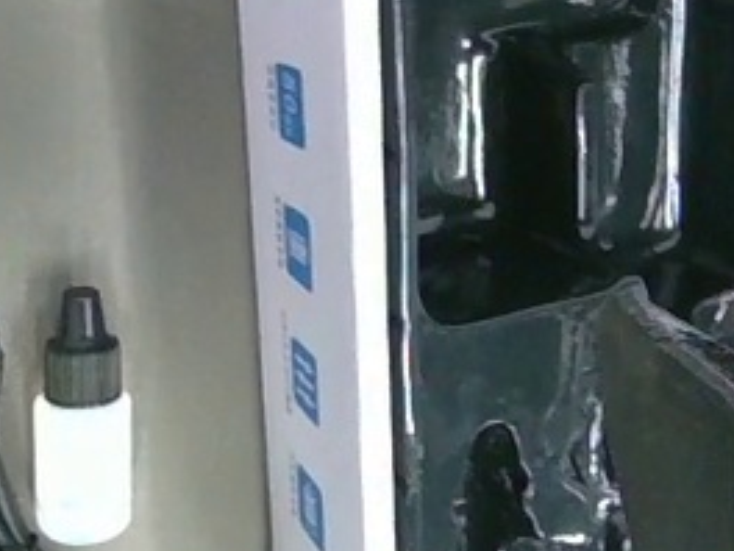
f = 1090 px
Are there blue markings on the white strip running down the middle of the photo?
Yes, there are.
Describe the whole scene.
A small white bottle with a dark tapered cap is on a plain greyish-beige surface at the left. A white edge printed with a column of blue icons runs down the middle. To its right is a glossy black molded tray with recesses, and a flat dark greyish-brown shape covers the lower right corner.
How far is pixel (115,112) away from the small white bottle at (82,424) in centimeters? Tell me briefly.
Best guess: 6.6 centimeters.
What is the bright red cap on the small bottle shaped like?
The cap isn't red; it's black, with a tapered tip.
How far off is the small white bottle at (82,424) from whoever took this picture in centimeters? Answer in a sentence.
It's roughly 22.5 centimeters from the lens.
